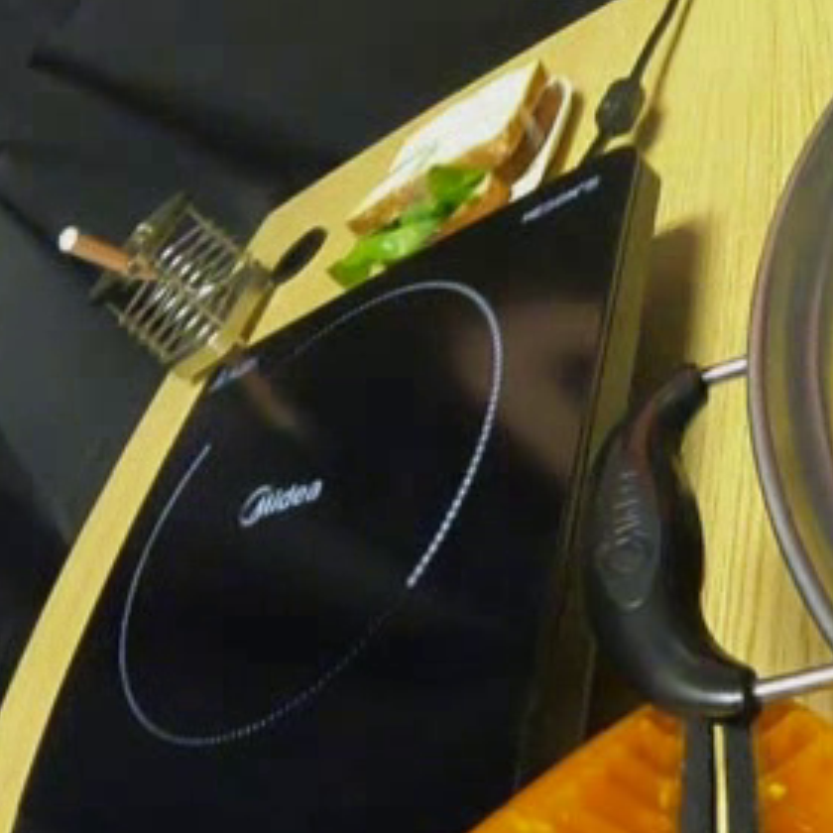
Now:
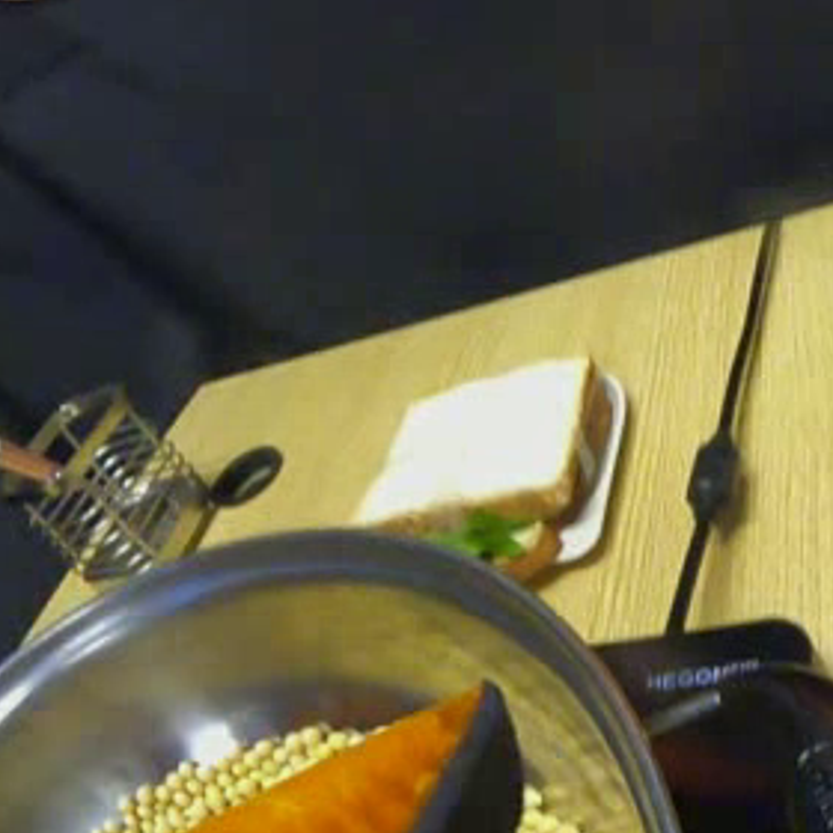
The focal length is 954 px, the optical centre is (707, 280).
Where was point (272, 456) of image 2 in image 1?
[317, 234]
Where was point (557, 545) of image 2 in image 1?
[512, 200]
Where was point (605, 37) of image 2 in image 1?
out of view
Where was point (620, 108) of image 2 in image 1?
out of view
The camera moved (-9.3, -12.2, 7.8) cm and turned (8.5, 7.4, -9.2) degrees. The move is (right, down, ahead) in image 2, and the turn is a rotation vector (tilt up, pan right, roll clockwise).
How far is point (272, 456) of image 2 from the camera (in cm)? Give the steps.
In image 1: (317, 234)
Lens distortion: too large to triangulate
Depth by eye ≈ 56.2 cm
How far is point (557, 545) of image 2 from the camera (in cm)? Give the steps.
In image 1: (512, 200)
Lens distortion: too large to triangulate
Depth by eye ≈ 38.0 cm
